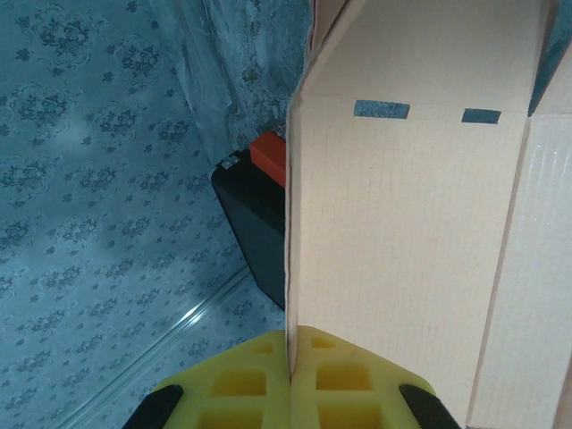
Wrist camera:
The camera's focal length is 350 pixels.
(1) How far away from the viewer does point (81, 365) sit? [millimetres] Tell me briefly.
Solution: Somewhere near 668 mm.
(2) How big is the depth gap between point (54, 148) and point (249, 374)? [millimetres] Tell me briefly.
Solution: 360 mm more distance.
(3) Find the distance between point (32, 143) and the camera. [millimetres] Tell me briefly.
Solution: The depth is 412 mm.
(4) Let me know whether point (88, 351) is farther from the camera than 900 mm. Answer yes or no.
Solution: no
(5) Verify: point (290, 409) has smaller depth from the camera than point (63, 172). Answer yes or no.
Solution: yes
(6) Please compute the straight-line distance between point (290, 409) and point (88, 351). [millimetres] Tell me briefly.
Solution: About 748 mm.
